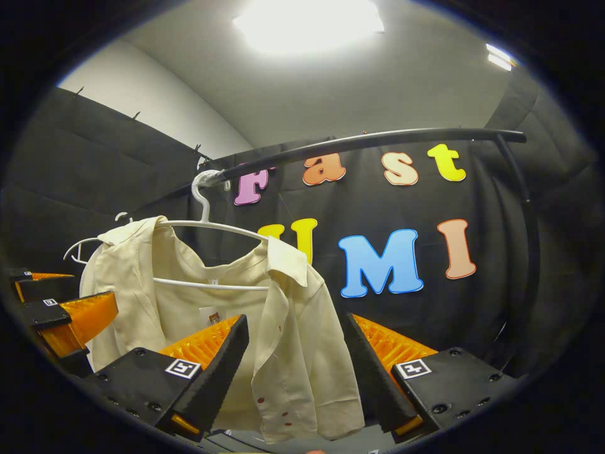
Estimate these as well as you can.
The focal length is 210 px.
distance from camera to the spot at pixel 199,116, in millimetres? 1909 millimetres.
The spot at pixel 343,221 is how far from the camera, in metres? 0.848 metres.
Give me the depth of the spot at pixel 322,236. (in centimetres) 84.8 centimetres.
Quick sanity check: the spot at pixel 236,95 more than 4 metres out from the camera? Nope.
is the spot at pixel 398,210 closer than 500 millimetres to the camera Nope.
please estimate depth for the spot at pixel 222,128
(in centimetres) 231.4 centimetres.
